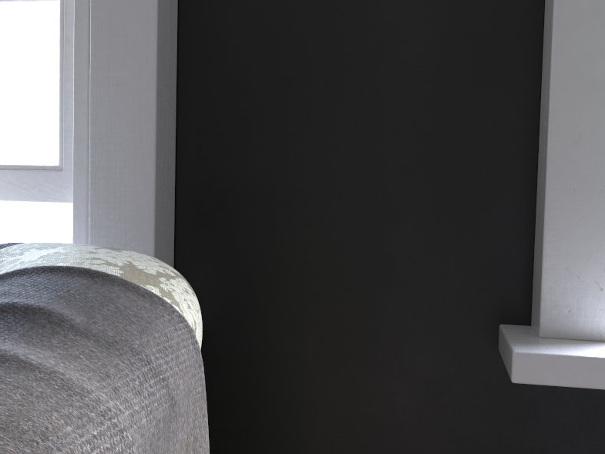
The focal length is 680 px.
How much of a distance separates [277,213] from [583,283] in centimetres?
76

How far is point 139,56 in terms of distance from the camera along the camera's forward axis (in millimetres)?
1700

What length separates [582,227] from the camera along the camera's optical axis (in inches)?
59.8

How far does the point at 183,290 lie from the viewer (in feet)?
3.12

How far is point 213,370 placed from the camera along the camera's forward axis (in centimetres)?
185

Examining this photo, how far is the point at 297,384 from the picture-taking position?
1.81m

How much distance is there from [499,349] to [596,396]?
259 mm

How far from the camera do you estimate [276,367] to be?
182 centimetres

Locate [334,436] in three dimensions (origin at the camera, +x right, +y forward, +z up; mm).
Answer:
(83, 1797, -551)

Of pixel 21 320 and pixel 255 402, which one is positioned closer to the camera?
pixel 21 320

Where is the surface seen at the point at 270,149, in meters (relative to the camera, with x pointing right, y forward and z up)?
(-0.08, 1.79, 0.20)

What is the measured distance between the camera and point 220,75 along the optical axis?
181 centimetres

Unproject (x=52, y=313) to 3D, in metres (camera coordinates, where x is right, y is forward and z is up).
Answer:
(-0.26, 0.71, -0.09)

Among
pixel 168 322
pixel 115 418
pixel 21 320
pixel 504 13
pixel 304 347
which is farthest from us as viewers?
pixel 304 347

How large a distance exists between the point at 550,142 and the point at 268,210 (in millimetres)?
717

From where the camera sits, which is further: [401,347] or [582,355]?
[401,347]

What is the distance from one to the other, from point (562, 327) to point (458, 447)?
43 cm

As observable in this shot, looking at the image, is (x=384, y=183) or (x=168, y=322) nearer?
(x=168, y=322)

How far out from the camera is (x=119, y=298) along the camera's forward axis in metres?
0.79

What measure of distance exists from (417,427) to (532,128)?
81 cm

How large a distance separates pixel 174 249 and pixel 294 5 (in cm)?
72

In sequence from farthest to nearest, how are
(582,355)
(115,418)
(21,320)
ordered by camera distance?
(582,355)
(21,320)
(115,418)

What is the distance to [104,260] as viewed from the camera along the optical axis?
94 cm
